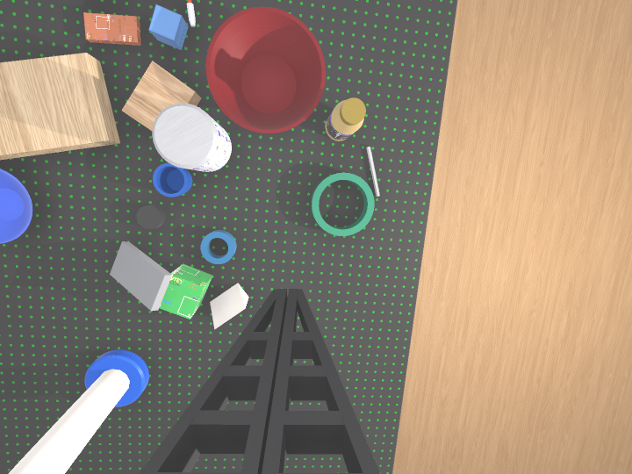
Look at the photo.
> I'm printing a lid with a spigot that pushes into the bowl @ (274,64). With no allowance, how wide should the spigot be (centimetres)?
14.4
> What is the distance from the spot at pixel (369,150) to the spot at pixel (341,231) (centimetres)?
13.3
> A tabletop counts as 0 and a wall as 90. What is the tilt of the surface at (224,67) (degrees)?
59
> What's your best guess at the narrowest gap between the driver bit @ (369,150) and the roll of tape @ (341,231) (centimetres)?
1.0
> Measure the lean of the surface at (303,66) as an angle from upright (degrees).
32
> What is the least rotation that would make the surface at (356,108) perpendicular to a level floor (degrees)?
90
